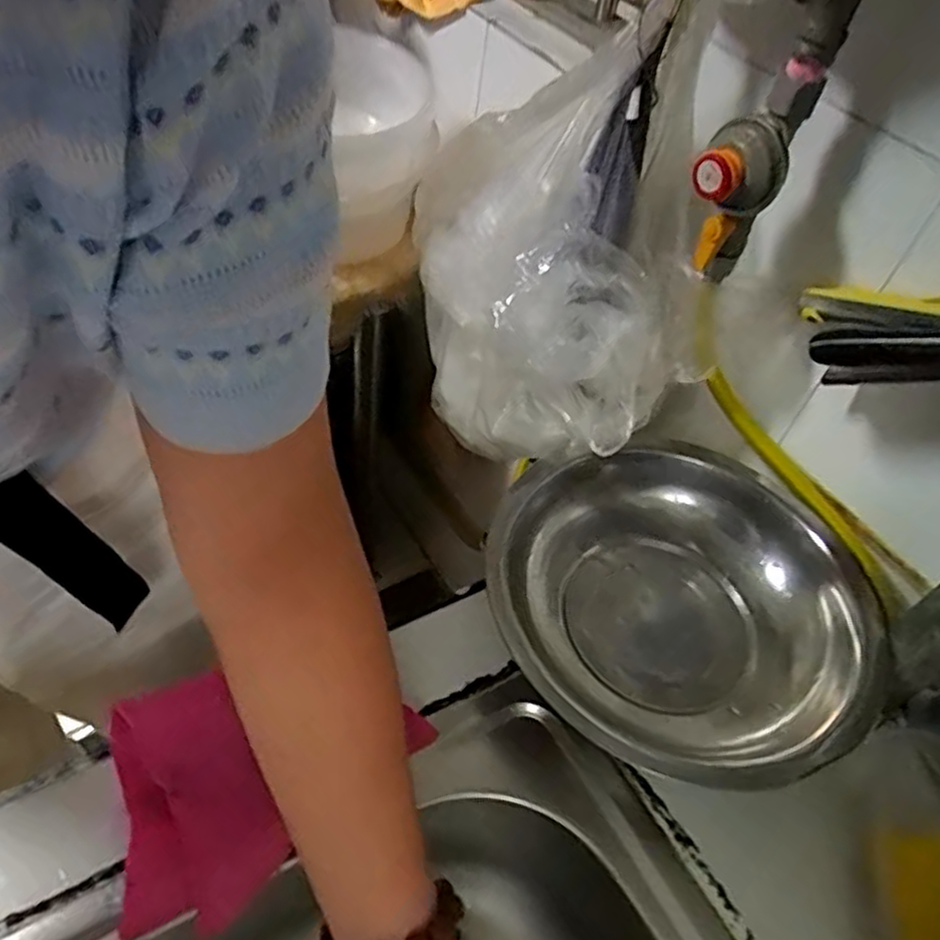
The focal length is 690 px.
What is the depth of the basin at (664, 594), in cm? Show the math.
Opposite edges: (492, 615), (885, 617)
Actual size ≈ 29.8 cm
Size in pixels = sqrt((885 - 492)^2 + (617 - 615)^2) = 393 px
Depth = focal length * actual size / size in pixels = 690 * 29.8 / 393 = 52.3 cm
